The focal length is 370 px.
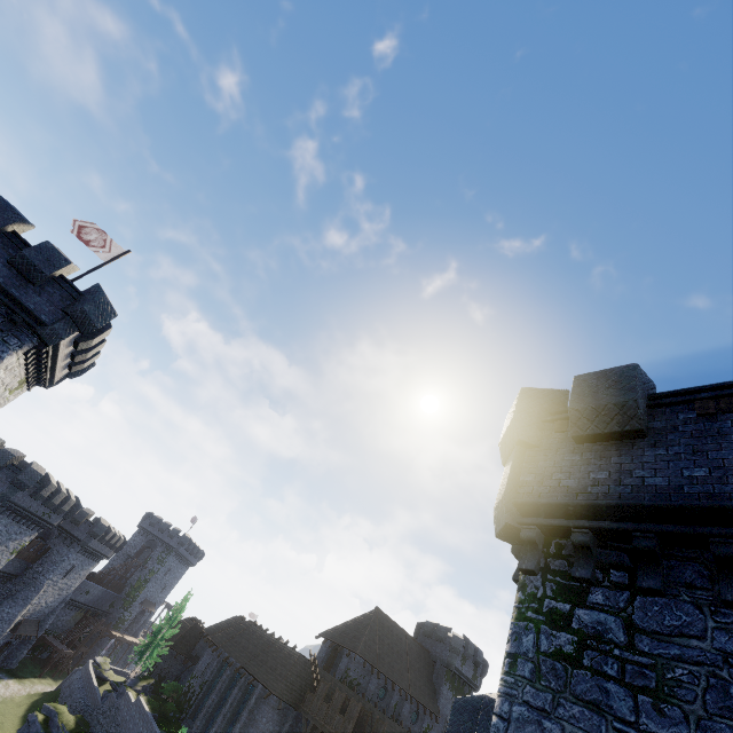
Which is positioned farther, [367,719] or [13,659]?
[13,659]

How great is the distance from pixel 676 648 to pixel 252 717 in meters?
37.2

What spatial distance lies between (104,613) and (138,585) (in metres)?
5.70

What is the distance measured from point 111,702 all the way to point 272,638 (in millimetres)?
16298

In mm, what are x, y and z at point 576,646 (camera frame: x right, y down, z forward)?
(3400, 4531, 5930)

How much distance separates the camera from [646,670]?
5.22m

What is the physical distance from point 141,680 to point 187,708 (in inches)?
336

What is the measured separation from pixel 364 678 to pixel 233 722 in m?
13.7

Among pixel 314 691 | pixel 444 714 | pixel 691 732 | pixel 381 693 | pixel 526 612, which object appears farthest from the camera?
pixel 444 714

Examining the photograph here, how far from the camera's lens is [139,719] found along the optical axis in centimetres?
3123

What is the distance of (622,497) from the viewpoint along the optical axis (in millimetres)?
6738

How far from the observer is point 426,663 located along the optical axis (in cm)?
4656

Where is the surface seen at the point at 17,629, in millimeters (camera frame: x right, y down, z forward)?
(-40947, 30861, 43031)

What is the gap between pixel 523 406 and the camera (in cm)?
970

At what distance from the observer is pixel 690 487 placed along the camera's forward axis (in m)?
6.16

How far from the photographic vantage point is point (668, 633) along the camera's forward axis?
211 inches

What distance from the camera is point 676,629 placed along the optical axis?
534 cm

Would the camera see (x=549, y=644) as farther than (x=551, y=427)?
No

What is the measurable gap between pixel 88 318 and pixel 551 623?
21197 mm

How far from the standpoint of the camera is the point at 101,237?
69.6 ft

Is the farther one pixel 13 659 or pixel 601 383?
pixel 13 659

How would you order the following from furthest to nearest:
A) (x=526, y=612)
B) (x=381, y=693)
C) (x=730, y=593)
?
(x=381, y=693)
(x=526, y=612)
(x=730, y=593)

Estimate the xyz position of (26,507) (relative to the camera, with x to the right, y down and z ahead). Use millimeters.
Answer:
(-31822, 13255, 34344)
